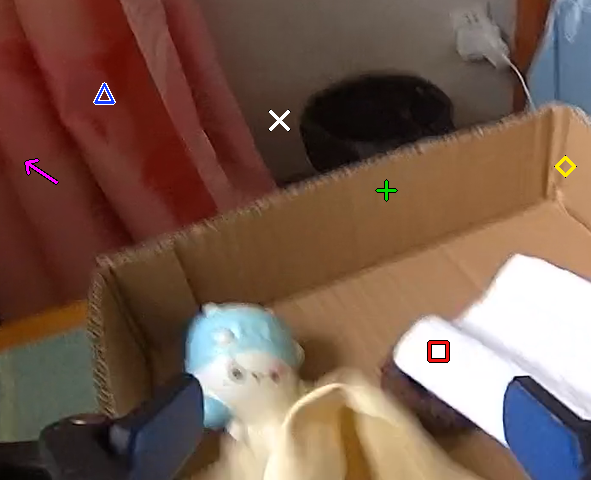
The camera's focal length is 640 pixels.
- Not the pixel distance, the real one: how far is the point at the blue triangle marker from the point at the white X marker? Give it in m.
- 0.552 meters
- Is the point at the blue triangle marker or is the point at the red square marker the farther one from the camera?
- The point at the blue triangle marker
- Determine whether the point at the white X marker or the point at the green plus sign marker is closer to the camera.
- The point at the green plus sign marker
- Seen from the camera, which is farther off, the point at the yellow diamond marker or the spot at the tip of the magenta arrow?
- The spot at the tip of the magenta arrow
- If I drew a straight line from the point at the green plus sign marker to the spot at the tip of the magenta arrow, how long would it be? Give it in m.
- 0.429 meters
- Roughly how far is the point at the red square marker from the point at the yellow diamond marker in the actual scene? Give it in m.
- 0.146 meters
